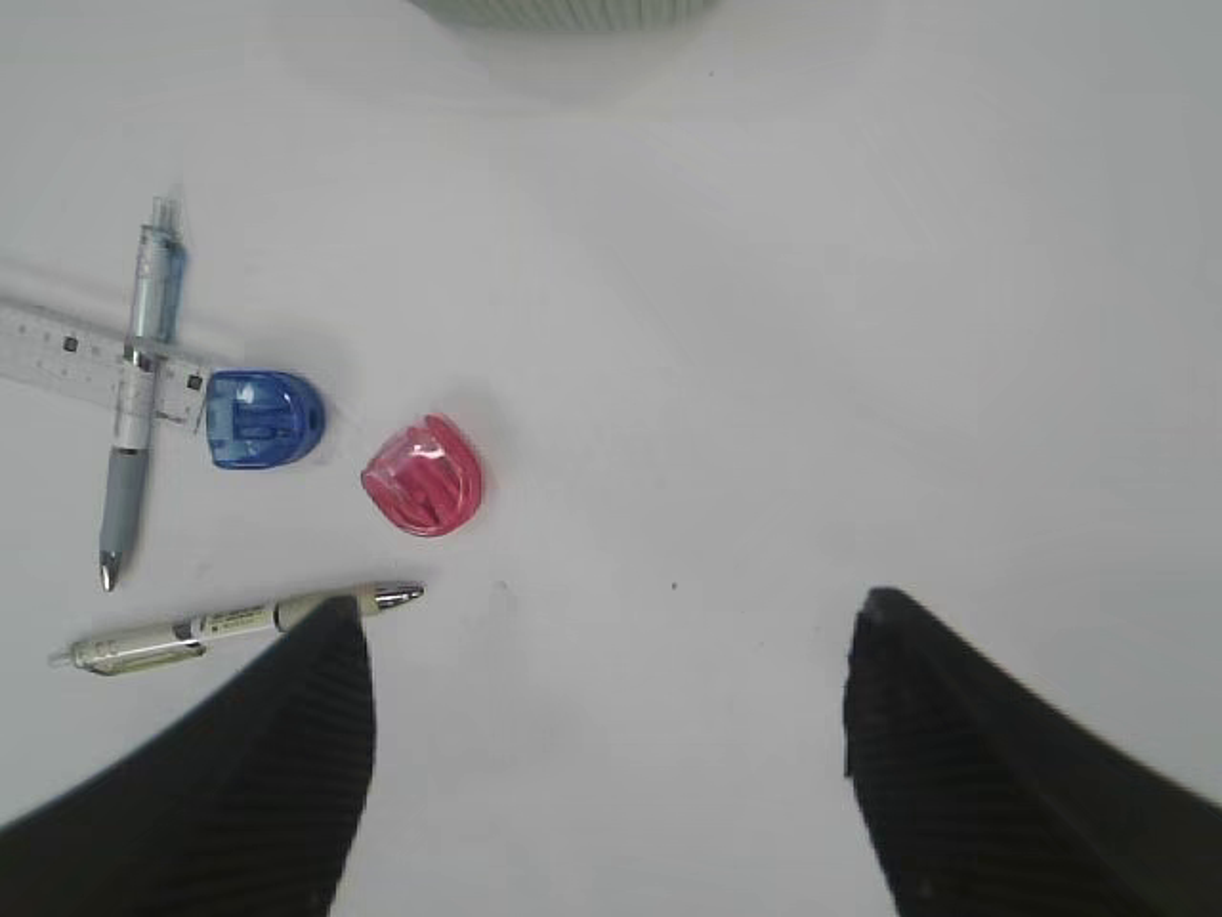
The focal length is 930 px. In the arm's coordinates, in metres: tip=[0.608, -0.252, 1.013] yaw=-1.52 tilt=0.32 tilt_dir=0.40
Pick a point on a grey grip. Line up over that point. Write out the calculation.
Grey grip: pixel (128, 467)
Spot straight below the gripper: (663, 414)
Gap right in the picture: about -0.201 m
Gap up in the picture: about -0.019 m
Picture right, in the arm's axes = (cos(yaw), sin(yaw)) = (cos(-1.52), sin(-1.52)) = (0.051, -0.999)
Picture up, in the arm's axes = (-sin(yaw), cos(yaw)) = (0.999, 0.051)
Move = gap right * picture right + gap up * picture up = -0.201 * (0.051, -0.999) + (-0.019) * (0.999, 0.051) = (-0.029, 0.200) m
Goal = tip + move = (0.608, -0.252) + (-0.029, 0.200) = (0.579, -0.052) m
Distance to move = sqrt((-0.029)^2 + 0.200^2) = 0.202 m
Already lined up (within 0.02 m)? 0.202 >= 0.02, so no
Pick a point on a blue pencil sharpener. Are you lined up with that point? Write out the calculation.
Blue pencil sharpener: pixel (264, 411)
Spot straight below the gripper: (663, 414)
Gap right in the picture: about -0.145 m
Gap up in the picture: about 0.002 m
Picture right, in the arm's axes = (cos(yaw), sin(yaw)) = (cos(-1.52), sin(-1.52)) = (0.051, -0.999)
Picture up, in the arm's axes = (-sin(yaw), cos(yaw)) = (0.999, 0.051)
Move = gap right * picture right + gap up * picture up = -0.145 * (0.051, -0.999) + 0.002 * (0.999, 0.051) = (-0.005, 0.145) m
Goal = tip + move = (0.608, -0.252) + (-0.005, 0.145) = (0.603, -0.107) m
Distance to move = sqrt((-0.005)^2 + 0.145^2) = 0.145 m
Lined up (within 0.02 m)? 0.145 >= 0.02, so no
